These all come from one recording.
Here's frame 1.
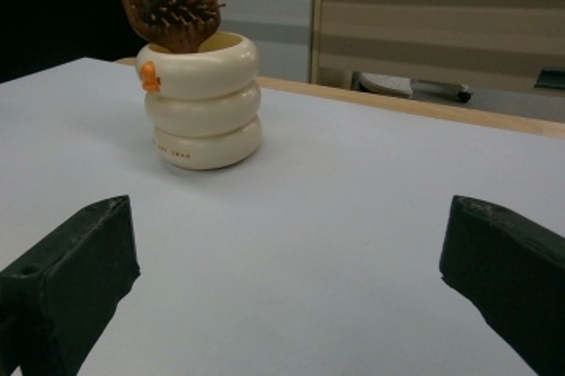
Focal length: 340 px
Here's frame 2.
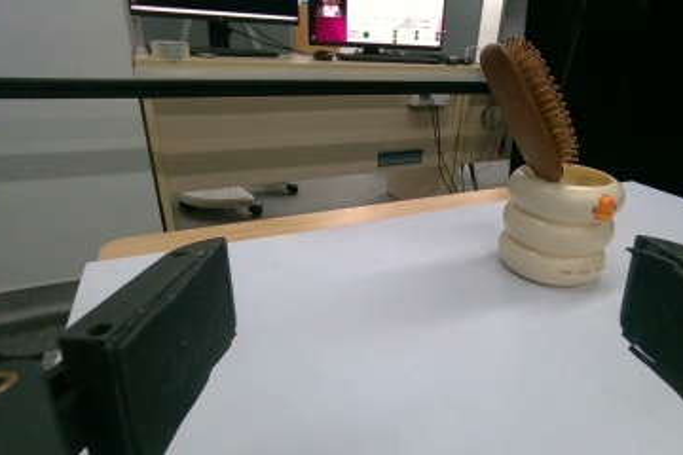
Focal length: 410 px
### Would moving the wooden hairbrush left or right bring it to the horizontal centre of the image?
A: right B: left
B

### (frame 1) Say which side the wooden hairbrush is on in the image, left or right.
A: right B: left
B

